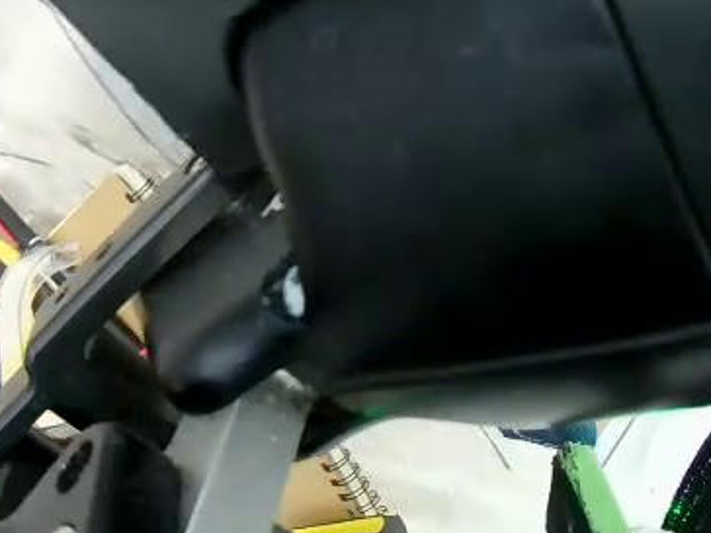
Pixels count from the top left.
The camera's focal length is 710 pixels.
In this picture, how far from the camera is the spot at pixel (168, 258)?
8.4 cm
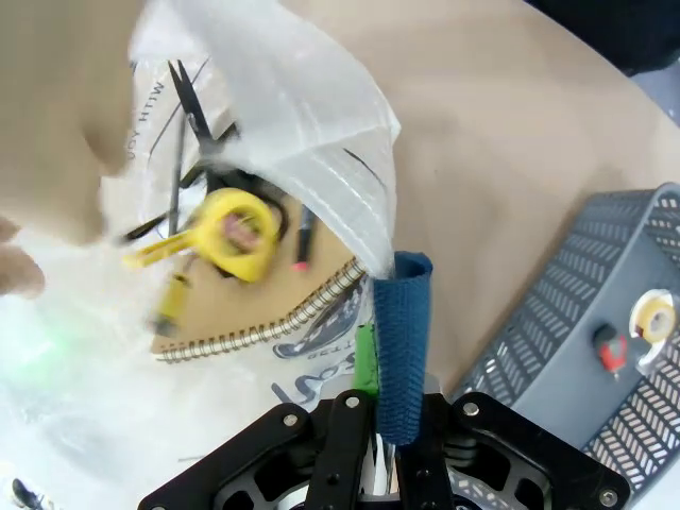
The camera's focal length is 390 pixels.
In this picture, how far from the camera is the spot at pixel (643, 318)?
33.7 cm
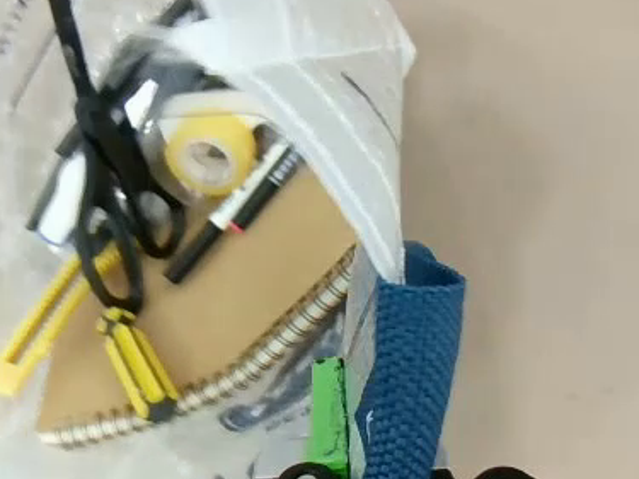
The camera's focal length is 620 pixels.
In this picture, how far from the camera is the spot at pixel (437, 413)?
8.8 cm
